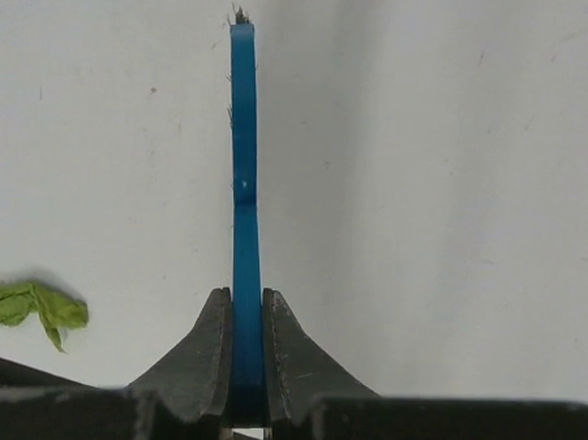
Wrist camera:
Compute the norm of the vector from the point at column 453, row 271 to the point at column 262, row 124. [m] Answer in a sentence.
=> The distance from the point at column 453, row 271 to the point at column 262, row 124 is 0.163 m.
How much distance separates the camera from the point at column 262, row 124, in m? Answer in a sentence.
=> From the lens, the point at column 262, row 124 is about 0.360 m away.
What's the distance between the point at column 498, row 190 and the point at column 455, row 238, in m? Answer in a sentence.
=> distance from the point at column 498, row 190 to the point at column 455, row 238 is roughly 0.039 m
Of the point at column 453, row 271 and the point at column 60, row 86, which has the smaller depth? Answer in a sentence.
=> Comparing the point at column 453, row 271 and the point at column 60, row 86, the smaller distance from the camera belongs to the point at column 453, row 271.
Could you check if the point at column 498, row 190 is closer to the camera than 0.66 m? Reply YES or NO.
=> YES
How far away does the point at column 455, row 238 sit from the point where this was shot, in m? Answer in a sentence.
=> Relative to the camera, the point at column 455, row 238 sits at a depth of 0.336 m.
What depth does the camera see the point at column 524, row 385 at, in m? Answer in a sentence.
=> The distance between the lens and the point at column 524, row 385 is 0.332 m.
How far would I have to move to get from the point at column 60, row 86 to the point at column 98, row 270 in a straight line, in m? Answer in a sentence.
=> The point at column 98, row 270 lies at a distance from the point at column 60, row 86 of about 0.152 m.
